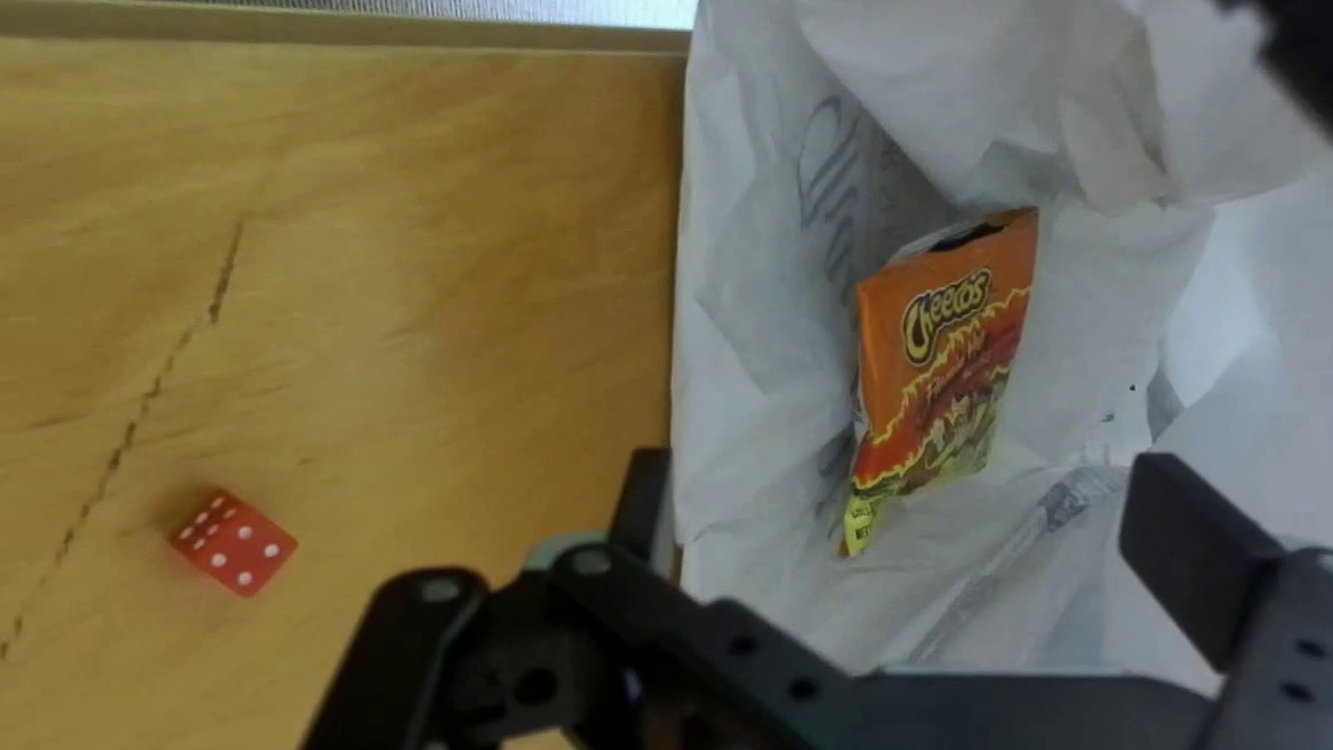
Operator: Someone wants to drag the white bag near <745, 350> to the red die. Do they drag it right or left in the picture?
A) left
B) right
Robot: A) left
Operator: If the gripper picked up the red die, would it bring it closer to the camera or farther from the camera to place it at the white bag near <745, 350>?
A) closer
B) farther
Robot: B) farther
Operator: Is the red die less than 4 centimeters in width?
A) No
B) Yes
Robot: B) Yes
